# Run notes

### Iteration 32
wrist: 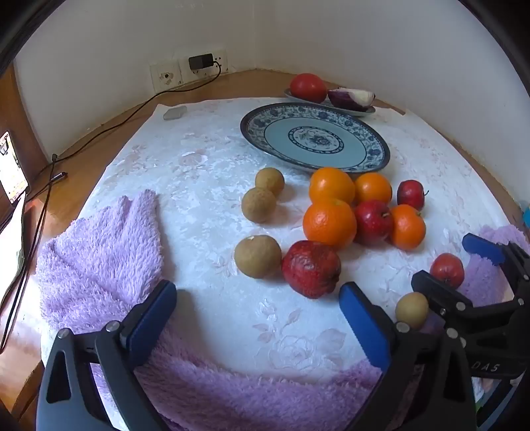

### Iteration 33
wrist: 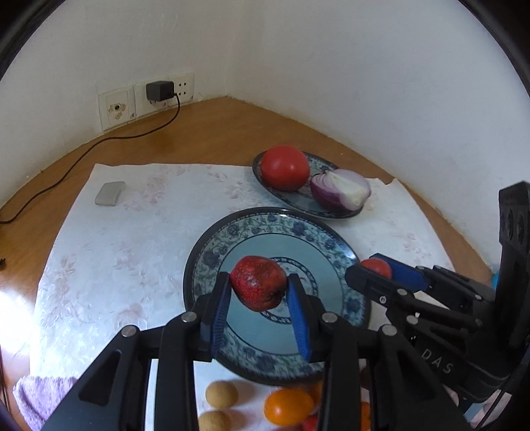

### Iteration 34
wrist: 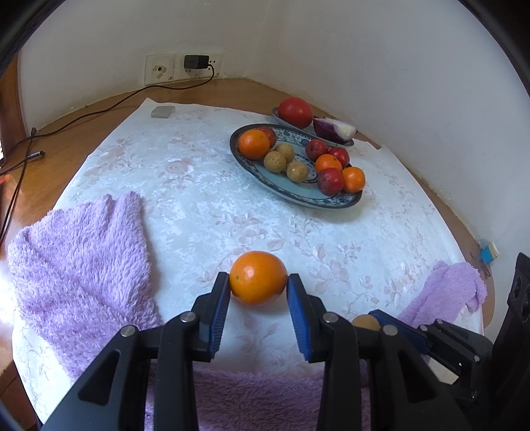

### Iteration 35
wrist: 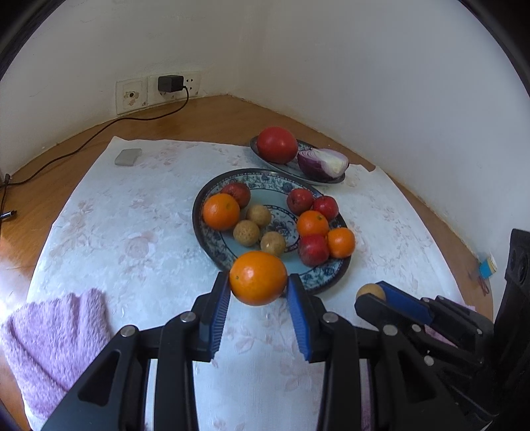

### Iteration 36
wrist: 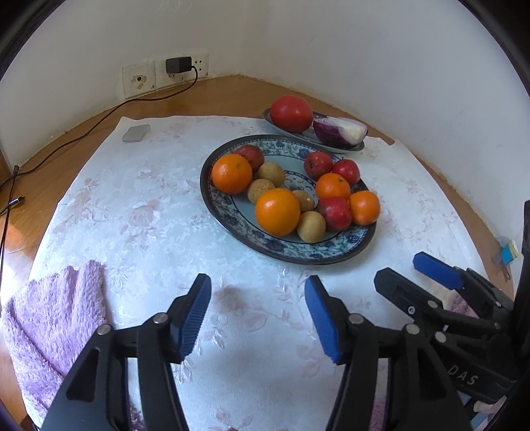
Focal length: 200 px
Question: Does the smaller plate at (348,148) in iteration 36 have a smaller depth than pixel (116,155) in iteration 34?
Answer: no

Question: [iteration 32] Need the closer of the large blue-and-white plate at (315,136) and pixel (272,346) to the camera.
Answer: pixel (272,346)

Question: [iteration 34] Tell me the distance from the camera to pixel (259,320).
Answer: 12.2 cm

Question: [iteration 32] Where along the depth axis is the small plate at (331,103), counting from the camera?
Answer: 27.5 cm

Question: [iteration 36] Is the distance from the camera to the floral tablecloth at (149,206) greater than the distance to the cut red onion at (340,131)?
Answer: no

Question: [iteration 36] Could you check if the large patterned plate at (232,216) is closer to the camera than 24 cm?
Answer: yes

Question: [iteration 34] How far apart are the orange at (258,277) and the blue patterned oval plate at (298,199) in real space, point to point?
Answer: 9.6 cm

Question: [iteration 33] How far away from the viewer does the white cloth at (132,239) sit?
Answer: 18.3 cm

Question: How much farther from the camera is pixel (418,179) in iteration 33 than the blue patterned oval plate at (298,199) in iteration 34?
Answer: 21.2 cm

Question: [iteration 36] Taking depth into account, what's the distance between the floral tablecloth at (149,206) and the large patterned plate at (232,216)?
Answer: 7.9 cm

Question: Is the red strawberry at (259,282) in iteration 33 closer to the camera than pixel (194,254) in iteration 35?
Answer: yes

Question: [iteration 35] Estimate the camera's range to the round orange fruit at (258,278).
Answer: 10.4 cm

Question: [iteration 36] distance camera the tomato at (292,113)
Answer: 25.4 cm

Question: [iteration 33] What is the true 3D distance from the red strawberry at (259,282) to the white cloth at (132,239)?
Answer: 15.3 cm

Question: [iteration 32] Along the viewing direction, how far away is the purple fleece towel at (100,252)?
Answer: 11.8 cm

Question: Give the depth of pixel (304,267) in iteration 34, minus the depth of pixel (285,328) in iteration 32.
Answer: 5.7 cm

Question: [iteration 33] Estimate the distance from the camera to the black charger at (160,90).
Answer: 31.7 cm

